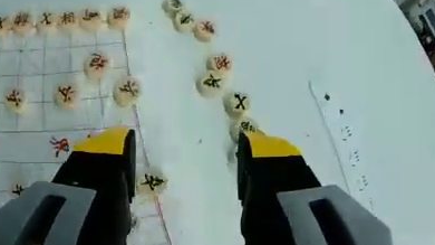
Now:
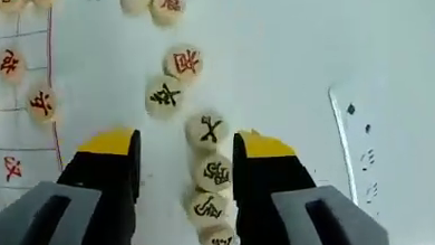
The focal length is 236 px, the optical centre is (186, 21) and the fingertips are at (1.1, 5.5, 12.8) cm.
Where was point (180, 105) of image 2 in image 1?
[221, 87]
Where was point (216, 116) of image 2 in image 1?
[243, 94]
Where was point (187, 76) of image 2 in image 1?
[223, 71]
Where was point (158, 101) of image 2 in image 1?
[208, 84]
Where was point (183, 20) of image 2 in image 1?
[217, 38]
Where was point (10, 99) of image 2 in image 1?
[96, 89]
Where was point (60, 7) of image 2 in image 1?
[130, 27]
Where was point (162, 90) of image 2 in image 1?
[210, 78]
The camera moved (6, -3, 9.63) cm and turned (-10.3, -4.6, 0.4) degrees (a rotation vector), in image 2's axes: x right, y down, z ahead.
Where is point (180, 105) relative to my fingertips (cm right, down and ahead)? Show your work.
In image 1: (221, 87)
Lens distortion: small
With the camera's turn undone = (221, 87) rotated by (10.3, 4.6, -0.4) degrees = (239, 43)
Disparity in y = 43 - 105 = -62 px
Pixels from centre = 43 - 21 = 22 px
Depth = (focal length * move down - pixels from centre * move ahead) / disparity = (236 * (-3) - 22 * 9.63) / (-62) = (-708 - 211.86) / (-62) = -919.86 / (-62) = 14.8 cm
Right of the camera: about -0.4 cm
Down from the camera: about 5.5 cm
Offset = (right, down, depth) - fingertips = (-0.4, 5.5, 14.8) - (1.1, 5.5, 12.8) = (-1.5, 0.0, 2.0) cm
Between the fingers? no
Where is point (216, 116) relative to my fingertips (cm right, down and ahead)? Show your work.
In image 1: (243, 94)
Lens distortion: small
With the camera's turn undone = (243, 94) rotated by (10.3, 4.6, -0.4) degrees = (261, 50)
Disparity in y = 50 - 116 = -66 px
Pixels from centre = 50 - 21 = 29 px
Depth = (focal length * move down - pixels from centre * move ahead) / disparity = (236 * (-3) - 29 * 9.63) / (-66) = (-708 - 279.27) / (-66) = -987.27 / (-66) = 15.0 cm
Right of the camera: about 2.0 cm
Down from the camera: about 6.4 cm
Offset = (right, down, depth) - fingertips = (2.0, 6.4, 15.0) - (1.1, 5.5, 12.8) = (0.9, 0.9, 2.2) cm
Between the fingers? no
